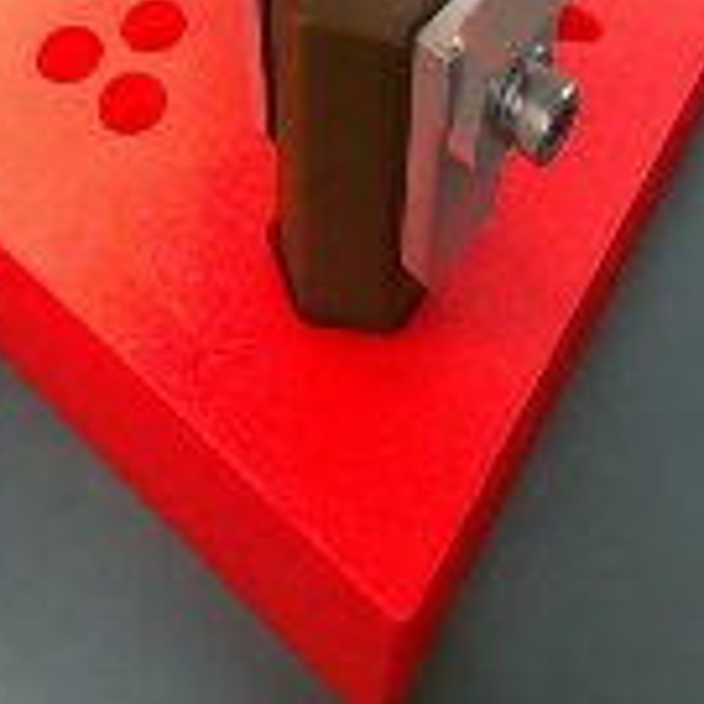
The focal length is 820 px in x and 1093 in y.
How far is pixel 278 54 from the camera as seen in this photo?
13.5 centimetres

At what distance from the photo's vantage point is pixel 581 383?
220 millimetres

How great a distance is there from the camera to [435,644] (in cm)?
18.8

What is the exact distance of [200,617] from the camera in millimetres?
189

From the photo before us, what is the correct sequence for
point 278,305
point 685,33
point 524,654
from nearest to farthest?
point 278,305 → point 524,654 → point 685,33

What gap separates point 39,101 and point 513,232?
110 millimetres

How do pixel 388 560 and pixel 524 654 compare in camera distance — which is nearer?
pixel 388 560

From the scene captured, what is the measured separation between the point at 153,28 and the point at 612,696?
161 millimetres

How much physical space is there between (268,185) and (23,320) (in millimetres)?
62

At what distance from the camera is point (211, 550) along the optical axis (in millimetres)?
184

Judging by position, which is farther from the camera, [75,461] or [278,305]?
[75,461]

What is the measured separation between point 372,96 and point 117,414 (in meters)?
0.08

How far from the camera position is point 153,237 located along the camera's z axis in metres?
0.17

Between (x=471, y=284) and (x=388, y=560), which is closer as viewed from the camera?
(x=388, y=560)

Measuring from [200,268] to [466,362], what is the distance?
5.5 cm

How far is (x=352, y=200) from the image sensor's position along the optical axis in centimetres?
14.0

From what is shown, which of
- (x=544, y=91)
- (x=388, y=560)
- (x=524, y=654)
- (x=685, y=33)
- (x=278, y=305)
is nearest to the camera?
(x=544, y=91)

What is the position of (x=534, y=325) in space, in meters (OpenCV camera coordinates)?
(0.036, -0.004, 0.164)

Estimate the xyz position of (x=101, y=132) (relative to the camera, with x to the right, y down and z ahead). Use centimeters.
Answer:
(-5.7, -3.7, 18.1)

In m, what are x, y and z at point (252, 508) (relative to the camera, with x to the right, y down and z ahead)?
(-0.019, 0.022, 0.152)

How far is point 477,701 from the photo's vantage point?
18.3 cm

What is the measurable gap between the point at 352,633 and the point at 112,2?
0.13 m

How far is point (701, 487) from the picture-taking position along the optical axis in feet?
0.68
